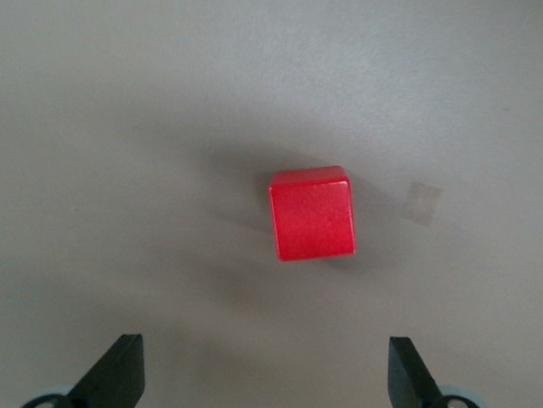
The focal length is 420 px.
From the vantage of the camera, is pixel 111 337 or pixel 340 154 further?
pixel 111 337

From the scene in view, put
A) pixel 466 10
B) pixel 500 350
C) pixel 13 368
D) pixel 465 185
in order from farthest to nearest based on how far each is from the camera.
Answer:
pixel 13 368 → pixel 500 350 → pixel 465 185 → pixel 466 10

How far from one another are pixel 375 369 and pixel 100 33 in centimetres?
32.3

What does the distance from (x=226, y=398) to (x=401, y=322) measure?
0.511ft

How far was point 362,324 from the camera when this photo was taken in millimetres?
324

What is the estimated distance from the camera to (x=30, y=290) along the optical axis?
0.34 m

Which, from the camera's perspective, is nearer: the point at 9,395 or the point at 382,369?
the point at 382,369

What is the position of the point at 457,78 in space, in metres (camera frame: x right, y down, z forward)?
(0.128, -0.086, 0.275)

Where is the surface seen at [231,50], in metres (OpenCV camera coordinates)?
(-0.027, -0.106, 0.283)

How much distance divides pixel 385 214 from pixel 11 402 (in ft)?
1.13

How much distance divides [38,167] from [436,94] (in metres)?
0.29

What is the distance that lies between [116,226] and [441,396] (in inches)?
10.49

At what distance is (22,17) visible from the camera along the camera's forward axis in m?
0.29

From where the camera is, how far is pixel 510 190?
290mm

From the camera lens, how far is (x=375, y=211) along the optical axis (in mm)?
302

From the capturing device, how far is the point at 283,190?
0.25 m

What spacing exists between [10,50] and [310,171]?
0.23 metres

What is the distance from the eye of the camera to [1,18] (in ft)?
0.95

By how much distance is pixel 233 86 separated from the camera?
289mm

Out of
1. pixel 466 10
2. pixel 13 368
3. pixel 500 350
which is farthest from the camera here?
pixel 13 368

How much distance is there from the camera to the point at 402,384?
13.0 cm

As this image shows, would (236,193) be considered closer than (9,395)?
Yes

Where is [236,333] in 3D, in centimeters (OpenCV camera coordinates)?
(-2.8, 10.1, 33.4)
